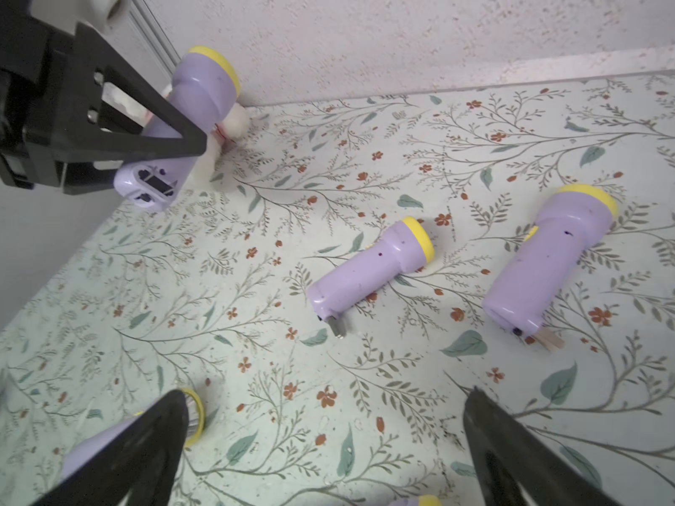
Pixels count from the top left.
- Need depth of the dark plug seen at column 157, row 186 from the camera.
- 17.4 centimetres
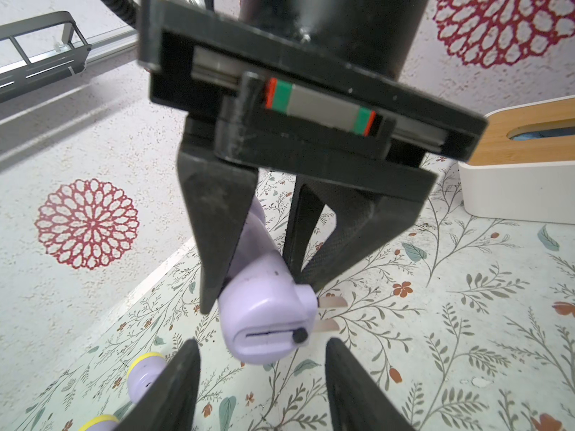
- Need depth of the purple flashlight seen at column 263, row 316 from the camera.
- 8.7 centimetres
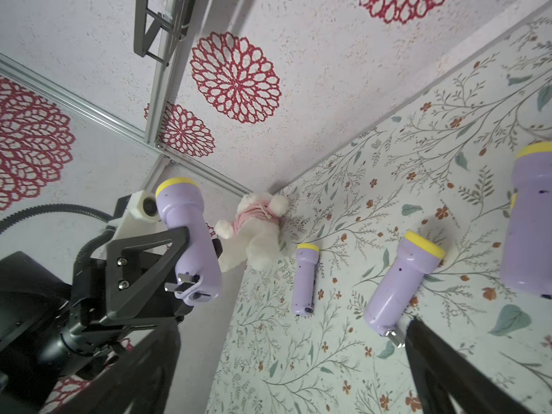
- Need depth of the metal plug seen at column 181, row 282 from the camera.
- 19.6 centimetres
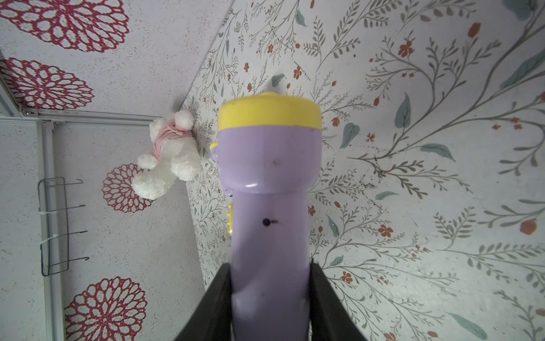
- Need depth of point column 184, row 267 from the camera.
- 72.6 centimetres
